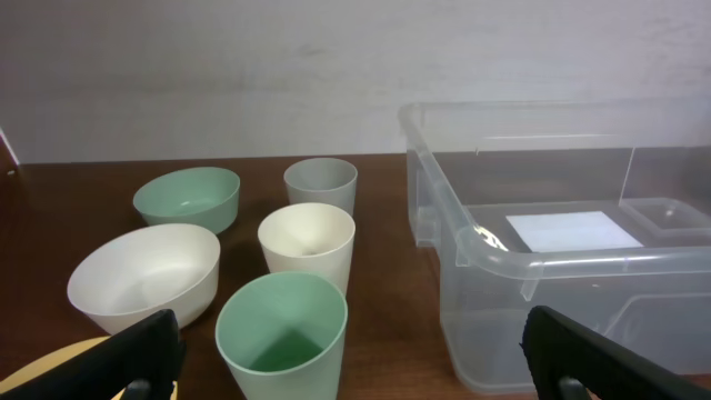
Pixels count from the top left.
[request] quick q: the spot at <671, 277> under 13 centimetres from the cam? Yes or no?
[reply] no
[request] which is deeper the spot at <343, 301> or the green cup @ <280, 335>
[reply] green cup @ <280, 335>
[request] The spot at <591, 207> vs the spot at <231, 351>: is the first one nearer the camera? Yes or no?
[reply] no
